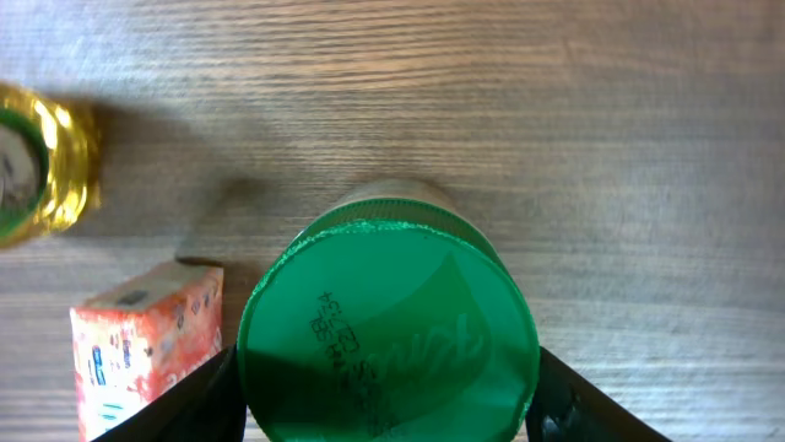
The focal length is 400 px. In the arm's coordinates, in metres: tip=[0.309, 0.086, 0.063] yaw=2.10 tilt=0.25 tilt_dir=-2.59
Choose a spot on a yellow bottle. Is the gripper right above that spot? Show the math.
Yellow bottle: at (47, 130)
Going straight down, the gripper lands at: (387, 366)
Error right in the image ≈ -0.127 m
Error up in the image ≈ 0.057 m
Image right, in the arm's axes = (cos(yaw), sin(yaw)) = (cos(2.10), sin(2.10)) = (-0.505, 0.863)
Image up, in the arm's axes = (-sin(yaw), cos(yaw)) = (-0.863, -0.505)
Move = error right × image right + error up × image up = -0.127 × (-0.505, 0.863) + 0.057 × (-0.863, -0.505) = (0.015, -0.138) m
Goal = tip + move = (0.309, 0.086) + (0.015, -0.138) = (0.324, -0.052) m
Distance to move = √(0.015² + (-0.138)²) = 0.139 m
Lined up (within 0.02 m)? 0.139 ≥ 0.02, so no
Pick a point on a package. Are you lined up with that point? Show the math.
Package: at (145, 325)
Going straight down, the gripper lands at: (387, 366)
Error right in the image ≈ -0.075 m
Error up in the image ≈ -0.004 m
Image right, in the arm's axes = (cos(yaw), sin(yaw)) = (cos(2.10), sin(2.10)) = (-0.505, 0.863)
Image up, in the arm's axes = (-sin(yaw), cos(yaw)) = (-0.863, -0.505)
Move = error right × image right + error up × image up = -0.075 × (-0.505, 0.863) + (-0.004) × (-0.863, -0.505) = (0.041, -0.063) m
Goal = tip + move = (0.309, 0.086) + (0.041, -0.063) = (0.350, 0.023) m
Distance to move = √(0.041² + (-0.063)²) = 0.075 m
Lined up (within 0.02 m)? 0.075 ≥ 0.02, so no
